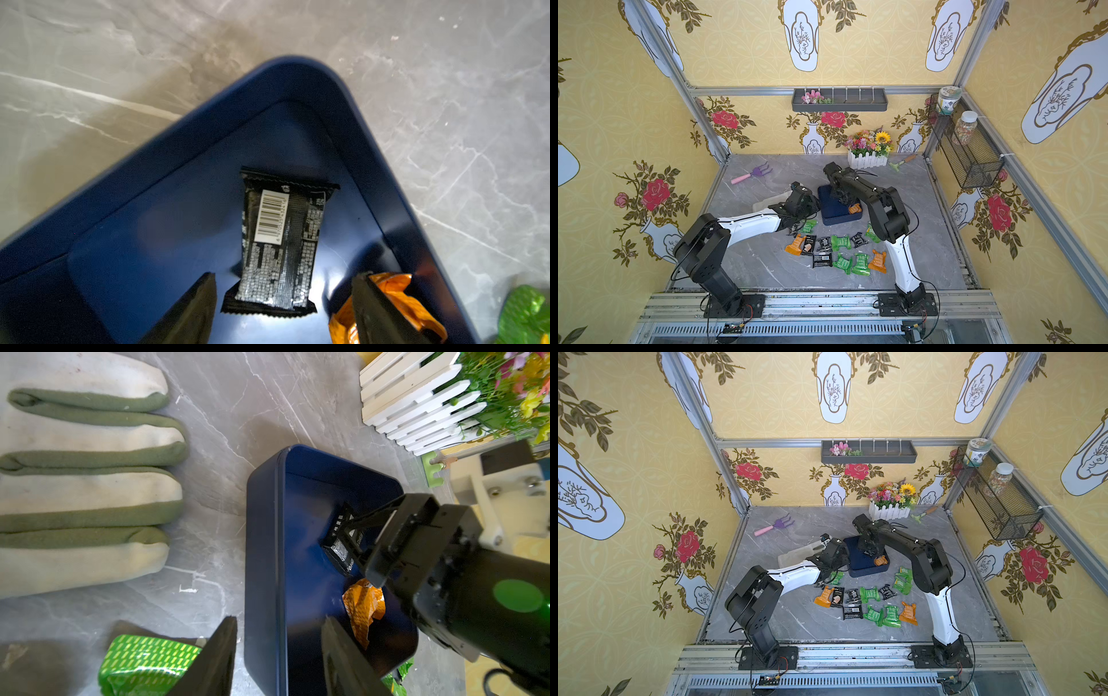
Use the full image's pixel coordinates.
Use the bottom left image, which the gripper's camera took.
axial distance tip to the garden glove at (89, 486) (mm): 52
the garden glove at (89, 486) alignment move from the gripper axis (mm; count right and down as positive): [-116, -51]
